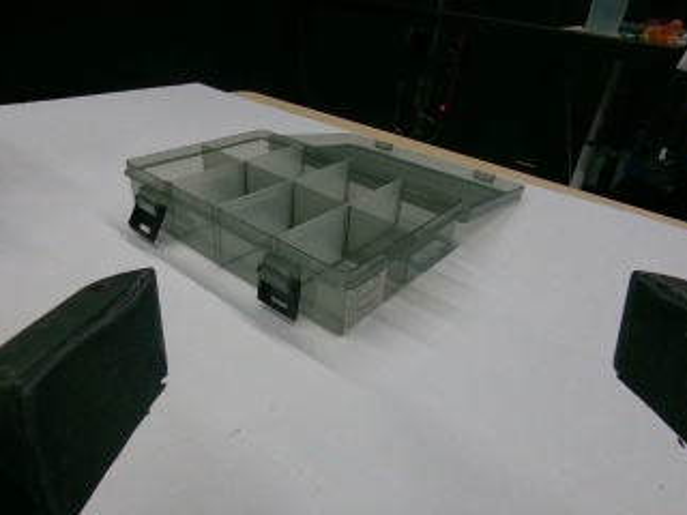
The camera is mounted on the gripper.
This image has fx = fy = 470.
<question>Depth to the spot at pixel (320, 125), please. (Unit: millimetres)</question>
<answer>approx. 576 mm</answer>
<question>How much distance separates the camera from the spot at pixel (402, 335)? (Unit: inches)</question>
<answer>approx. 9.9 in</answer>
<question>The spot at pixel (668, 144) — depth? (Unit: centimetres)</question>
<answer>approx. 81.1 cm</answer>
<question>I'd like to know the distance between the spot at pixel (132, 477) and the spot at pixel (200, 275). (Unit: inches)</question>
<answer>approx. 5.2 in</answer>
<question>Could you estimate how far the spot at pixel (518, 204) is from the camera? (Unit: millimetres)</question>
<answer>approx. 416 mm</answer>
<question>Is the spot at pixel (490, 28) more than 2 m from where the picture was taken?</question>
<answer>no</answer>
